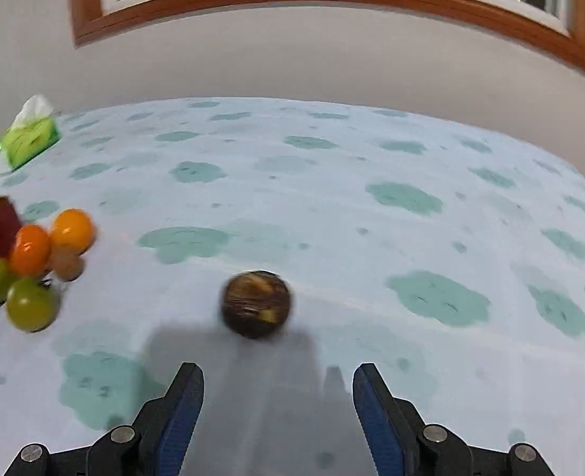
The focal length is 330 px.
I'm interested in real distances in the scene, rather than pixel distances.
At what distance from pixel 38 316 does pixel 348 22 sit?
0.776 meters

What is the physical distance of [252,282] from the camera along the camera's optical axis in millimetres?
163

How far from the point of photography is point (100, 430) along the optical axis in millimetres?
115

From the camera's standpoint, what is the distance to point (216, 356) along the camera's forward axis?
0.505 feet

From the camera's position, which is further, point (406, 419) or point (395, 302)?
point (395, 302)

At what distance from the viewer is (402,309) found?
18.1cm

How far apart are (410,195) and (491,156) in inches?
9.20

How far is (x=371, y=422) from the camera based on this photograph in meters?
0.085

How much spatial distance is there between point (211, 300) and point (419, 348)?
120mm

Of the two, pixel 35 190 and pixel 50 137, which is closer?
pixel 35 190

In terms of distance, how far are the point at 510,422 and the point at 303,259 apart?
0.524 ft

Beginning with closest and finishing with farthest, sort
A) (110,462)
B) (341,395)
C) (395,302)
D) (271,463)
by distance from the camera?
(110,462), (271,463), (341,395), (395,302)

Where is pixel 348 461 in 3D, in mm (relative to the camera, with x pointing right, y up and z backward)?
(24, -91, -111)

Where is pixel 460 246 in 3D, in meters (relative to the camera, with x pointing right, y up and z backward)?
(0.130, -0.003, -0.231)

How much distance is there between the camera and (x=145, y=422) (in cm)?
7.1

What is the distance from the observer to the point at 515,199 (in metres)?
0.309

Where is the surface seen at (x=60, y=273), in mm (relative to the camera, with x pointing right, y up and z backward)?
(-162, -19, -187)

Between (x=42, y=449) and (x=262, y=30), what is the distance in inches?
33.53

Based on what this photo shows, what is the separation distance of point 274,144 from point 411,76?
0.480 m

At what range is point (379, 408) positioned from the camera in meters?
0.082

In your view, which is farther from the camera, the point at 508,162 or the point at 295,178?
the point at 508,162

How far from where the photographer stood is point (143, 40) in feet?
2.494

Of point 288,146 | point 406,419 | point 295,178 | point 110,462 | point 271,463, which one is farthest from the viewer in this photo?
point 288,146
